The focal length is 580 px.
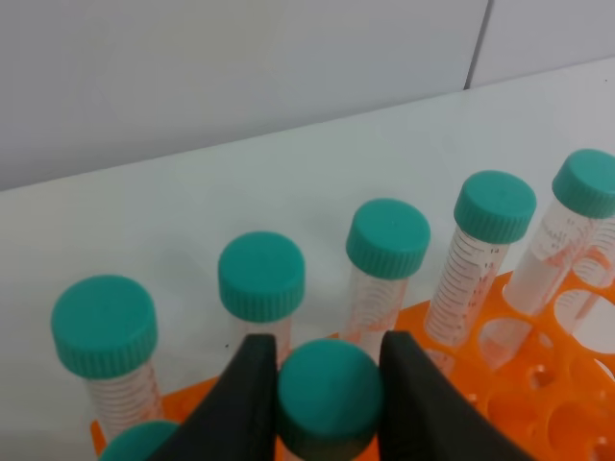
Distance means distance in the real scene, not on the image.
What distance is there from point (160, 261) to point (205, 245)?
0.026 meters

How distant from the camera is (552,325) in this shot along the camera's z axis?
0.227 meters

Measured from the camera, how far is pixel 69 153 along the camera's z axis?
362mm

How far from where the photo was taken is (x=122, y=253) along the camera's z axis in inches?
12.68

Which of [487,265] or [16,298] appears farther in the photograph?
[16,298]

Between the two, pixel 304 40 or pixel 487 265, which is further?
pixel 304 40

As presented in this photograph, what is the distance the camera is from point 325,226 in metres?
0.350

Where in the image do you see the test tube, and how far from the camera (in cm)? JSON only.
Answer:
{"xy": [329, 394], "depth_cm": 10.1}

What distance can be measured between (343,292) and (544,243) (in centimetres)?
12.7

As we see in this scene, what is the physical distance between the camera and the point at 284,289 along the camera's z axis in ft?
0.469

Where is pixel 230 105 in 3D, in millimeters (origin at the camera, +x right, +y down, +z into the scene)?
(-51, -81, 391)

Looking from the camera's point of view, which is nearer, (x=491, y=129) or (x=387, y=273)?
(x=387, y=273)

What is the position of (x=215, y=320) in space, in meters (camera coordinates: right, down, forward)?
(-0.046, 0.047, 0.296)

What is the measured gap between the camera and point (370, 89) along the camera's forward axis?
438 millimetres

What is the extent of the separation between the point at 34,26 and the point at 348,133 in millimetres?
213

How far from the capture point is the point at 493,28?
0.456 metres

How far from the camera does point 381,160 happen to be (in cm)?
40.4

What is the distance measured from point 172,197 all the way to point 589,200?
246 mm
